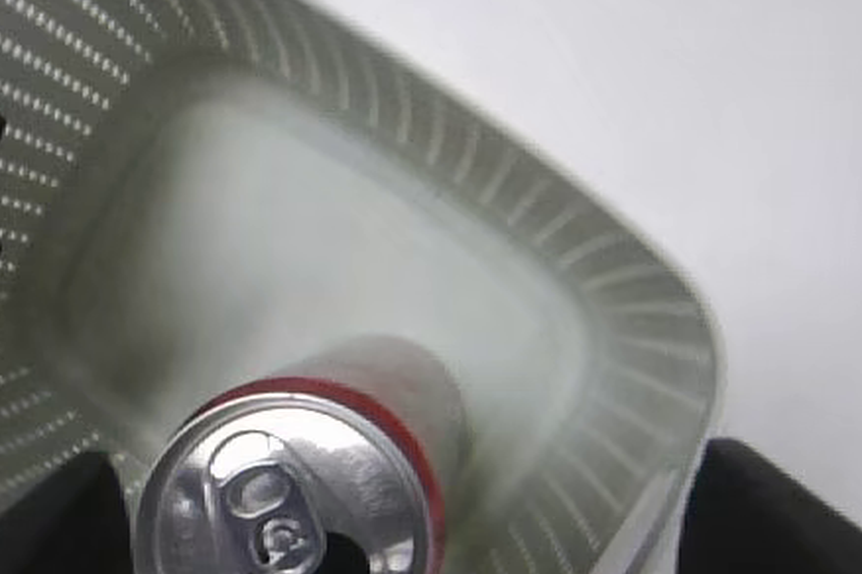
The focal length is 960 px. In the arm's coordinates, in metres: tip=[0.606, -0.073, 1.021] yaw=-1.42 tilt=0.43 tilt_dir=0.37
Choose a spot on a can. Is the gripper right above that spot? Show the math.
Can: pixel (298, 539)
Going straight down, the gripper lands at: (430, 468)
Gap right in the image ≈ -0.022 m
Gap up in the image ≈ -0.012 m
Image right, in the arm's axes = (cos(yaw), sin(yaw)) = (cos(-1.42), sin(-1.42)) = (0.150, -0.989)
Image up, in the arm's axes = (-sin(yaw), cos(yaw)) = (0.989, 0.150)
Move = gap right × image right + gap up × image up = -0.022 × (0.150, -0.989) + (-0.012) × (0.989, 0.150) = (-0.015, 0.020) m
New position = tip + move = (0.606, -0.073) + (-0.015, 0.020) = (0.591, -0.053) m
Distance to move = √((-0.015)² + 0.020²) = 0.025 m
Lined up (within 0.02 m)? 0.025 ≥ 0.02, so no
